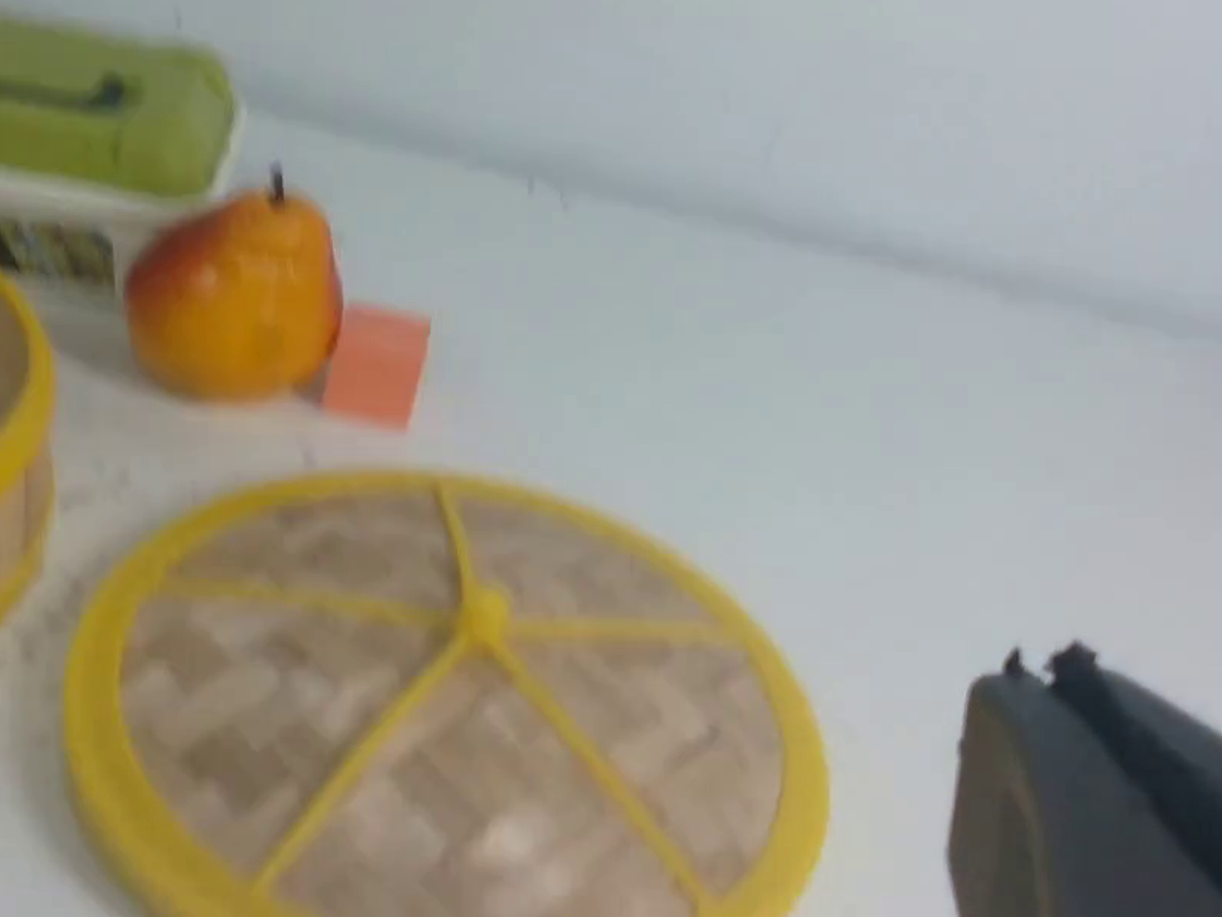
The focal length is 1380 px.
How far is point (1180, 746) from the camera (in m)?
0.10
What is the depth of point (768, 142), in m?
0.76
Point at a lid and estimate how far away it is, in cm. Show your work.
Pixel: (441, 734)
Opposite edges: (67, 720), (812, 720)
Apparent size = 812 - 67 = 745 px
True size ≈ 21.8 cm
Distance = focal length * true size / apparent size = 1380 * 21.8 / 745 = 40.4 cm
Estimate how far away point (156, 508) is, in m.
0.48
